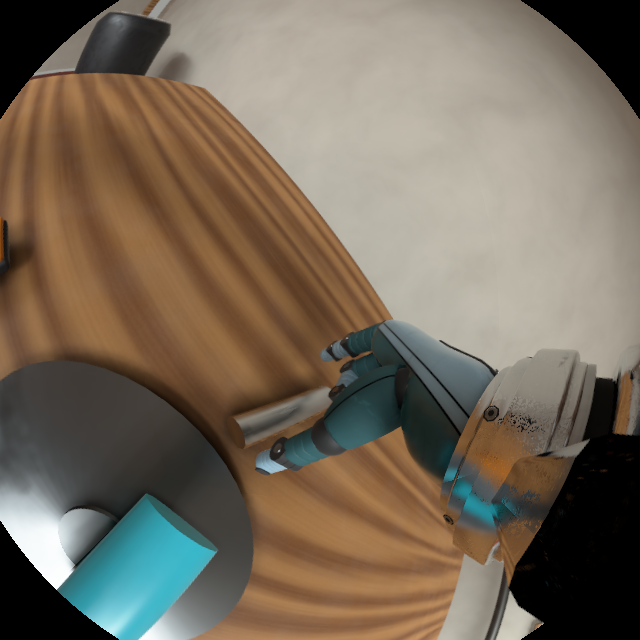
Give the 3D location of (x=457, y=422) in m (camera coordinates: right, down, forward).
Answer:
(0.036, 0.027, 0.048)

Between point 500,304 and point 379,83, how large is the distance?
991mm

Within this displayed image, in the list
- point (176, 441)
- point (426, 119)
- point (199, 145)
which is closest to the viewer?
point (176, 441)

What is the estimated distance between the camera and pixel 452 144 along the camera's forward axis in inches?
20.99

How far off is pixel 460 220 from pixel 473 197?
0.343 ft

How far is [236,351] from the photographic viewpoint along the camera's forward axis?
159 millimetres

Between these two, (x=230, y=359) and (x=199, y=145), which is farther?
(x=199, y=145)

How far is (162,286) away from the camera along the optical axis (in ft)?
0.434

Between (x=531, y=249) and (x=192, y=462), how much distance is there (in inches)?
40.89

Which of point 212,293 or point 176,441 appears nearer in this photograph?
point 176,441

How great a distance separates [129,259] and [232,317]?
0.306ft

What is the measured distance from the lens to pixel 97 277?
95 mm

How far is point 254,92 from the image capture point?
667 millimetres

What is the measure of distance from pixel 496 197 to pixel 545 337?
637 mm

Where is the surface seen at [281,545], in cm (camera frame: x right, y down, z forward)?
(-2.8, 16.1, 10.4)

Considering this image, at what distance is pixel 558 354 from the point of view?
33 mm

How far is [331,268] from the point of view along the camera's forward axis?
1.051 feet

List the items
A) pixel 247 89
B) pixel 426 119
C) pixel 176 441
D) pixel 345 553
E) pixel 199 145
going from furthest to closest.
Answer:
pixel 247 89
pixel 426 119
pixel 199 145
pixel 345 553
pixel 176 441

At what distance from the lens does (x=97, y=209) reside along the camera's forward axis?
0.101 meters

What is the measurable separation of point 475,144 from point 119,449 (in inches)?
40.38

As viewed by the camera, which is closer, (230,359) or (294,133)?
(230,359)

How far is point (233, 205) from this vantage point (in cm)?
22.2

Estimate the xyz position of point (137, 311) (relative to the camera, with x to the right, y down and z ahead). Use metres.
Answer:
(-0.117, -0.005, 0.113)
